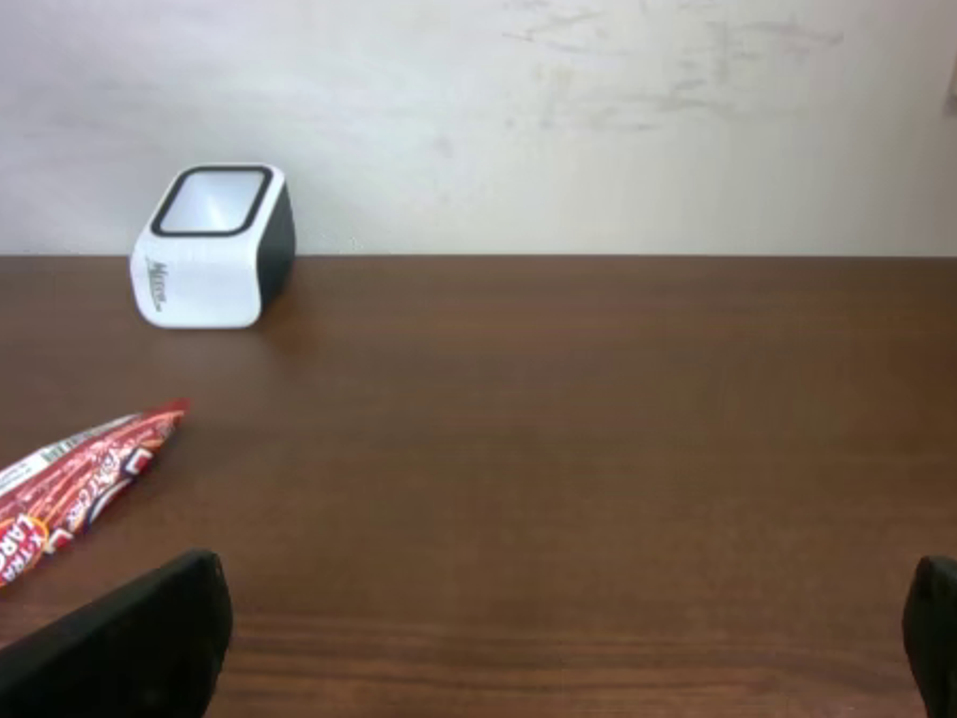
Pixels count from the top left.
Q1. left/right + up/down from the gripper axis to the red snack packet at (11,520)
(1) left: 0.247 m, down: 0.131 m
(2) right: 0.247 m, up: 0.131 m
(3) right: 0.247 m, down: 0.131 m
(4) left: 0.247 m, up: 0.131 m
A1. (1) left: 0.247 m, down: 0.131 m

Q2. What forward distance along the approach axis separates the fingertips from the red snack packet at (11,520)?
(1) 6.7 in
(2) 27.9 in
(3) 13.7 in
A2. (1) 6.7 in

